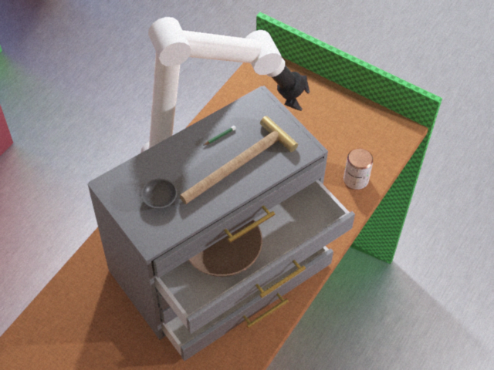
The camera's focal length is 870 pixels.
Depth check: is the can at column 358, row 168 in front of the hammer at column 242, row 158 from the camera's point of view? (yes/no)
No
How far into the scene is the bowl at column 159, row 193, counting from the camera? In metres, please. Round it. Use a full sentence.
The estimated depth of the bowl at column 159, row 193 from the camera is 2.0 metres.
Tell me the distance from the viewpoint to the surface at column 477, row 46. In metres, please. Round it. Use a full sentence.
The surface at column 477, row 46 has a depth from the camera of 4.0 metres.
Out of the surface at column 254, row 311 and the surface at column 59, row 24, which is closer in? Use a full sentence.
Out of the surface at column 254, row 311 and the surface at column 59, row 24, closest to the camera is the surface at column 254, row 311.
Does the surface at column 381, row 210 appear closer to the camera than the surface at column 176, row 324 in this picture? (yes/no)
No
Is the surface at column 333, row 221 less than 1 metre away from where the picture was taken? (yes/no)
No
